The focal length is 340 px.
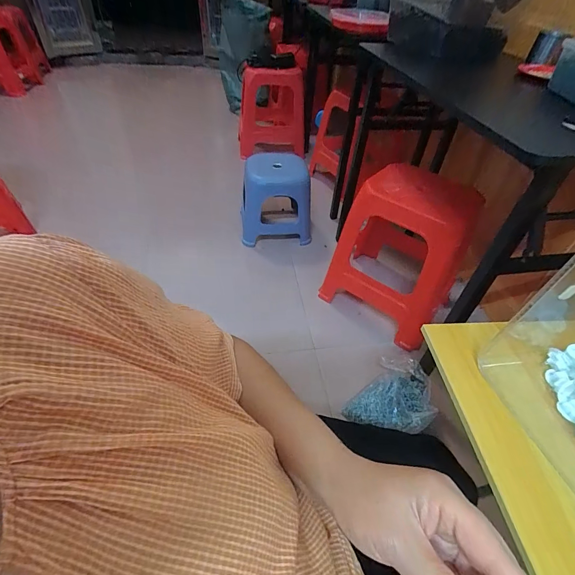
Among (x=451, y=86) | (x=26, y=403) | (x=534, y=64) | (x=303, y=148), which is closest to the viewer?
(x=26, y=403)

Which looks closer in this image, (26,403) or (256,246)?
(26,403)

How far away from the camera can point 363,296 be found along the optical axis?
3.916ft

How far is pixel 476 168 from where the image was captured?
128.5 cm

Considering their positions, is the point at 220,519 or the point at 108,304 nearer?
the point at 220,519

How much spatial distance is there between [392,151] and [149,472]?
1500 millimetres

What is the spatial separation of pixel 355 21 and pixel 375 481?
5.357ft

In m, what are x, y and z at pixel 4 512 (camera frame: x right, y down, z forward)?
(-0.122, 0.097, 0.146)

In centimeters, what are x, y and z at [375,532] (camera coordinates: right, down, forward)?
(5.5, 15.4, 21.1)

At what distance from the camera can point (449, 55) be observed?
1.05m

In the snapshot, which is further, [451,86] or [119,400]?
[451,86]

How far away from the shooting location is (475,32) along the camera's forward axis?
0.99m

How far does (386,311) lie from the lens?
1.14 meters

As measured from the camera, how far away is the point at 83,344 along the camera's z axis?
19.8 cm

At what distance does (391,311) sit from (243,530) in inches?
39.19

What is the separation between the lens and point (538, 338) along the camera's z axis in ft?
1.59

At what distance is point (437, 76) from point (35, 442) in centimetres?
139.2

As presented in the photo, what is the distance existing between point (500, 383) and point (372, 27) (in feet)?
4.99

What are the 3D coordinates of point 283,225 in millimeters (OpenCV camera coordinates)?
(-20, -283, 1541)

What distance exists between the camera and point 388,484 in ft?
0.75

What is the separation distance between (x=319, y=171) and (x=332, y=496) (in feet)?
6.44

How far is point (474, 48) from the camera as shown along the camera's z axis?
40.75 inches

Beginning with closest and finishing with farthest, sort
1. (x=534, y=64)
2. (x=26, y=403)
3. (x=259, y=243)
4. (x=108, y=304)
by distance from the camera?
(x=26, y=403) → (x=108, y=304) → (x=534, y=64) → (x=259, y=243)
